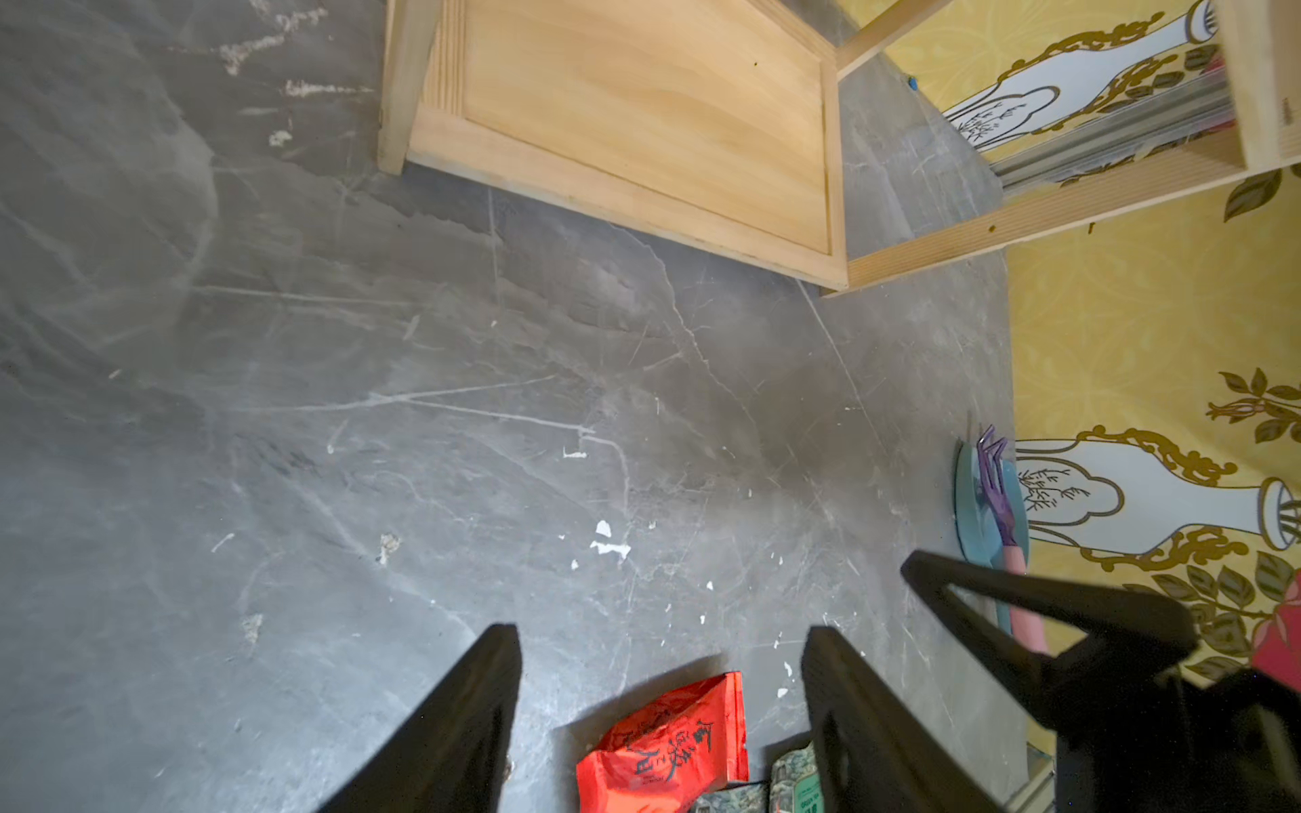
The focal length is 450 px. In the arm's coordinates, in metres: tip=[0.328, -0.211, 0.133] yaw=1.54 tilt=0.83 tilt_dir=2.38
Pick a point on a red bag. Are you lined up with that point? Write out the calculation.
Red bag: at (671, 752)
Spot straight below the gripper: (481, 545)
Gap right in the picture ~ 0.089 m
Gap up in the picture ~ -0.100 m
Picture right, in the arm's axes = (cos(yaw), sin(yaw)) = (cos(1.54), sin(1.54)) = (0.031, 1.000)
Picture up, in the arm's axes = (-sin(yaw), cos(yaw)) = (-1.000, 0.031)
Move = gap right * picture right + gap up * picture up = 0.089 * (0.031, 1.000) + (-0.100) * (-1.000, 0.031) = (0.103, 0.086) m
Target = tip + move = (0.328, -0.211) + (0.103, 0.086) = (0.431, -0.125) m
Distance to move = sqrt(0.103**2 + 0.086**2) = 0.134 m
Lined up (within 0.02 m)? 0.134 >= 0.02, so no
